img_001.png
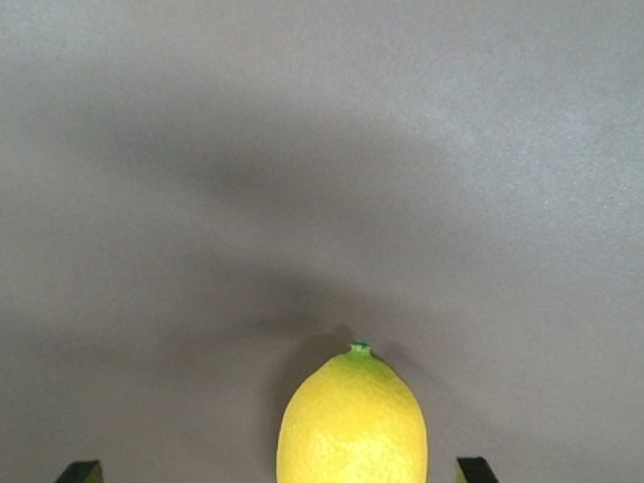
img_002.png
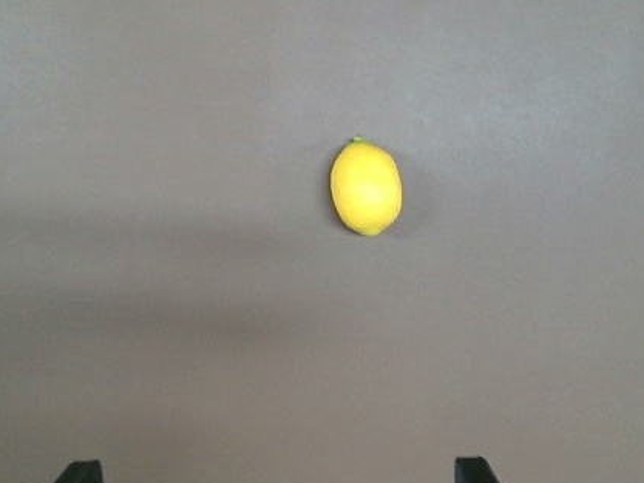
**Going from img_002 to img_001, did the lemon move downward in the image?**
yes

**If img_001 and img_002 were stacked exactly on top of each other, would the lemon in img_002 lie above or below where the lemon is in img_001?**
above

